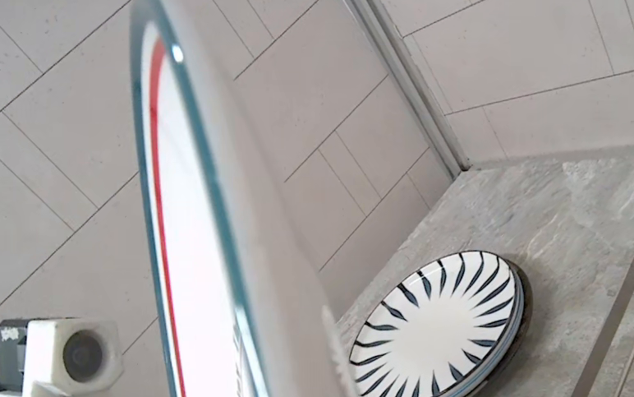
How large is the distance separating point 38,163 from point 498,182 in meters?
0.57

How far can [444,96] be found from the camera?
869mm

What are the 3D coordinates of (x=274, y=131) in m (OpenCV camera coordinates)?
(-0.054, -0.074, 0.806)

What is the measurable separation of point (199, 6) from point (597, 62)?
48.1 cm

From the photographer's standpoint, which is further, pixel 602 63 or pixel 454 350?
pixel 602 63

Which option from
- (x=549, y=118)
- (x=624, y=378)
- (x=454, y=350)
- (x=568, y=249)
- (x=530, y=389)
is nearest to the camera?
(x=624, y=378)

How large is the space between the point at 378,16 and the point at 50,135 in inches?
17.82

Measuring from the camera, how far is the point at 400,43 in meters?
0.87

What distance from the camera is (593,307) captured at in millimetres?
472

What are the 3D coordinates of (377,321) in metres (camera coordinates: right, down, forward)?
(0.070, 0.137, 0.626)

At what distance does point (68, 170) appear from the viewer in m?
0.70

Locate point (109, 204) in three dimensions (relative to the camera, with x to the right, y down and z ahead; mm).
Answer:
(-246, 16, 714)

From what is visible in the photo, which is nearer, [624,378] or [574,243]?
[624,378]

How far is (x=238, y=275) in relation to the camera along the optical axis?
6.3cm

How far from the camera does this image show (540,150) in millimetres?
779

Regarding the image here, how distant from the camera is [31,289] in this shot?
0.67m

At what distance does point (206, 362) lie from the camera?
7.03 inches

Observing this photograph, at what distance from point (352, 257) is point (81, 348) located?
2.017 feet

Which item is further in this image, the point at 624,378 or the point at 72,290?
the point at 72,290

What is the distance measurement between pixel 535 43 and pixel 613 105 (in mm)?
115

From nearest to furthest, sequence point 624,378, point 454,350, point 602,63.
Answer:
1. point 624,378
2. point 454,350
3. point 602,63

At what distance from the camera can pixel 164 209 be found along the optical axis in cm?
16.8

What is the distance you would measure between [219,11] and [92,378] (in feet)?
1.97
